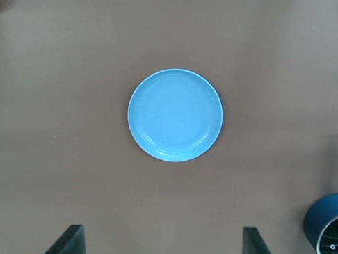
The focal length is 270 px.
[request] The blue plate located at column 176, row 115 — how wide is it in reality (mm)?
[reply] ~203 mm
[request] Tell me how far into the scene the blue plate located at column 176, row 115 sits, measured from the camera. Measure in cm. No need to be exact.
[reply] ~59 cm
